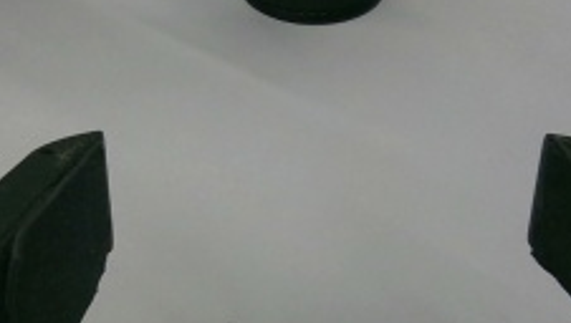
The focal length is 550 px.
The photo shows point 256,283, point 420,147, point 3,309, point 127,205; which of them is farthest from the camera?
point 420,147

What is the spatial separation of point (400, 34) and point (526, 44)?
6.3 cm

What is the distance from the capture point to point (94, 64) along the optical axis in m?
0.26

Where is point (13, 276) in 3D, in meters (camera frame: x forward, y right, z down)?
(0.062, -0.031, 0.013)

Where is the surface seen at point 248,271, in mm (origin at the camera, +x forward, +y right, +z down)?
(192, -13, 38)

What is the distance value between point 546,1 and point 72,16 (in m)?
0.26

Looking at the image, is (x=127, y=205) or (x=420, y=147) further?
(x=420, y=147)

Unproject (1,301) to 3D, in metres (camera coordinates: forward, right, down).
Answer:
(0.061, -0.032, 0.016)

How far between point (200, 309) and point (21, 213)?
4.87 inches

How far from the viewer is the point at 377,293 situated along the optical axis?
18.7 cm

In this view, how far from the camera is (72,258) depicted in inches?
3.04

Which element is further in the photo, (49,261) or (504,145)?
(504,145)

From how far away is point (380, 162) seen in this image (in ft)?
0.73

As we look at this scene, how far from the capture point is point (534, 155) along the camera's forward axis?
0.23 meters

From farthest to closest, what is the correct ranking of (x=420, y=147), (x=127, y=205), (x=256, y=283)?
1. (x=420, y=147)
2. (x=127, y=205)
3. (x=256, y=283)

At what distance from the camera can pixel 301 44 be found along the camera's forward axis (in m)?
0.28

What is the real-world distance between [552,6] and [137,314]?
0.869 feet

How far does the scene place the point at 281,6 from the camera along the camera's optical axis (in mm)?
283

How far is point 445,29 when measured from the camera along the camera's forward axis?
285 mm

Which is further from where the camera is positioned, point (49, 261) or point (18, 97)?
point (18, 97)

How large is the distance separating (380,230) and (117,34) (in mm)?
171

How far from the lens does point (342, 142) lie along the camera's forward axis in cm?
23.2

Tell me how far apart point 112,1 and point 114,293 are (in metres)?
0.18
